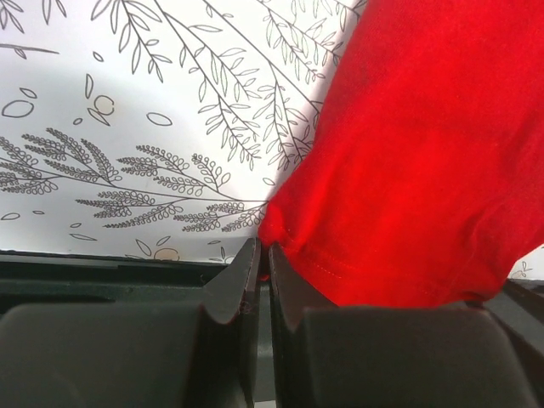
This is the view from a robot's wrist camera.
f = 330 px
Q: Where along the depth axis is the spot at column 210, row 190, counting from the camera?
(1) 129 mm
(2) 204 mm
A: (1) 129 mm
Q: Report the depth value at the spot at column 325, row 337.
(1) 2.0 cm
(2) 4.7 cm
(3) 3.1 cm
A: (3) 3.1 cm
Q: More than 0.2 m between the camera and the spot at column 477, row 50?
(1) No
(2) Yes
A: (1) No
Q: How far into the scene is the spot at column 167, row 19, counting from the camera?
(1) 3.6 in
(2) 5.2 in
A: (1) 3.6 in
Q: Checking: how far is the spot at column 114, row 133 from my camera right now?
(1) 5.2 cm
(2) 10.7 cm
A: (2) 10.7 cm
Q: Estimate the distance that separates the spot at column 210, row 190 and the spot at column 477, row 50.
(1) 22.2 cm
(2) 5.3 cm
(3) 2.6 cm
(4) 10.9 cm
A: (4) 10.9 cm
